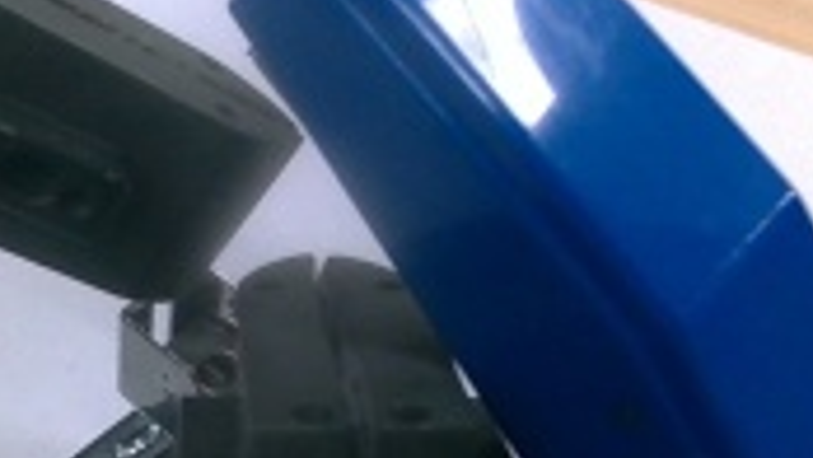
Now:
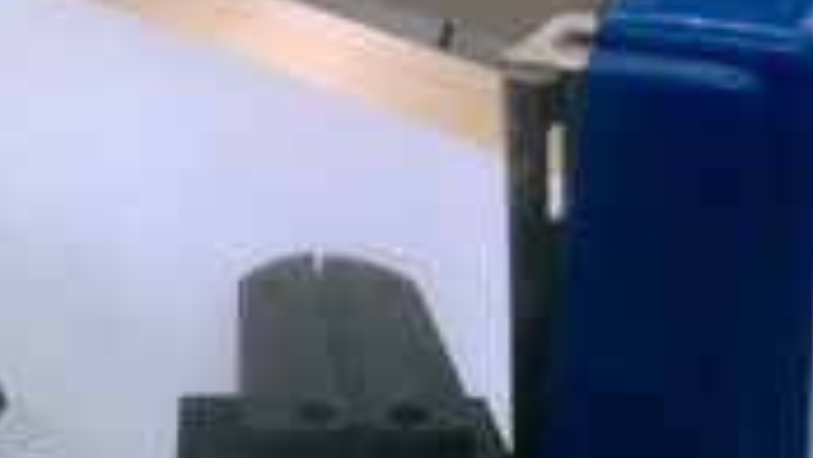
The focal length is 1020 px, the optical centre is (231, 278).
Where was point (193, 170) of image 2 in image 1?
hidden
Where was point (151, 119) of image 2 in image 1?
hidden
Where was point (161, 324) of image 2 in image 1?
hidden
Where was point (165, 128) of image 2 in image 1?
hidden
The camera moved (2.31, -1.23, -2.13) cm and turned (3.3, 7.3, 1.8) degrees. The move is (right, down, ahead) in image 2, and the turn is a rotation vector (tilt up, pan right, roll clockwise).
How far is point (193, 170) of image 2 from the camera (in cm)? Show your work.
Same point in image 1: hidden, so can't triangulate
Depth ≈ 28.3 cm
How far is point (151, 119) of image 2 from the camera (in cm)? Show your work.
Same point in image 1: hidden, so can't triangulate
Depth ≈ 30.3 cm
